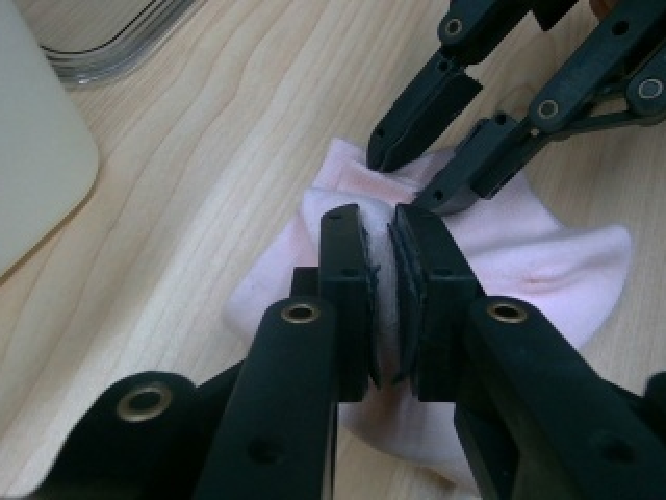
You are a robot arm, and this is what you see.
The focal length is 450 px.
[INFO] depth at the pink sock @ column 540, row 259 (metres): 0.13
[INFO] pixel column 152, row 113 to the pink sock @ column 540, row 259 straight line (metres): 0.16
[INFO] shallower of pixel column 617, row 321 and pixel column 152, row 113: pixel column 617, row 321
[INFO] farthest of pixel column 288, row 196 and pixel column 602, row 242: pixel column 288, row 196
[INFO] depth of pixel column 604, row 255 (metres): 0.13
